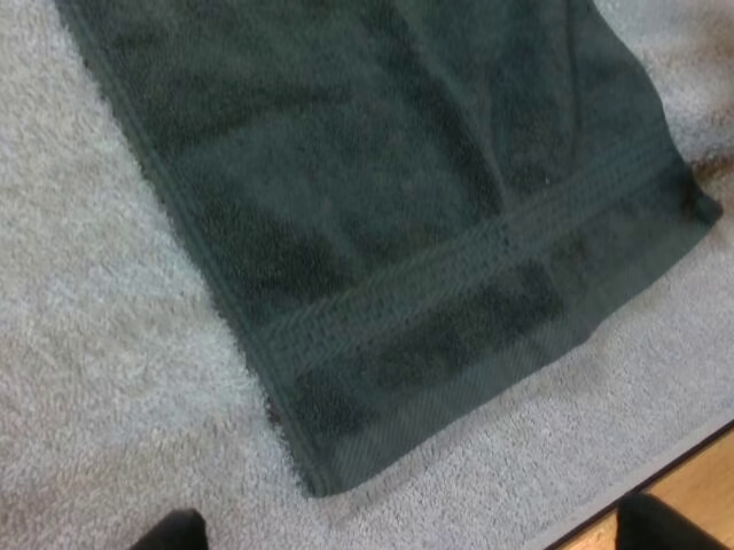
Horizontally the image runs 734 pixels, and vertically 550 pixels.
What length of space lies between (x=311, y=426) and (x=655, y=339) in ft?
0.60

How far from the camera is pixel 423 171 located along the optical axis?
1.001ft

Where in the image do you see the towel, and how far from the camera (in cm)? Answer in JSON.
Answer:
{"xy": [379, 288], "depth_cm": 28.4}

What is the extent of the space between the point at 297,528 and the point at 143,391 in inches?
2.84

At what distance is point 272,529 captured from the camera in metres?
0.24

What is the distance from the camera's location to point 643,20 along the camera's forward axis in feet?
1.29

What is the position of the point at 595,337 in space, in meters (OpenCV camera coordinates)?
(0.100, 0.023, 0.328)

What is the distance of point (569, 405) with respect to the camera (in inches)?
12.32

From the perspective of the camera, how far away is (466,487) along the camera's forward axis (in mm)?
281

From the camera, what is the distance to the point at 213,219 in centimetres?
25.9

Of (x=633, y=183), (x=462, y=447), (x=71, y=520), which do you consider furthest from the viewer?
(x=633, y=183)

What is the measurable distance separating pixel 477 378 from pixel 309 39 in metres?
0.16

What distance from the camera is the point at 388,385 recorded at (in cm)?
27.6

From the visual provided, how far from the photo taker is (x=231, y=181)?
0.27 meters

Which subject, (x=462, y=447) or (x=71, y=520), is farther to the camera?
(x=462, y=447)

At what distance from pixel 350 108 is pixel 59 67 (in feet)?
0.36

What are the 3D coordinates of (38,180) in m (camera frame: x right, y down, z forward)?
(-0.115, -0.036, 0.235)

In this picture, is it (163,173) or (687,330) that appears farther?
(687,330)
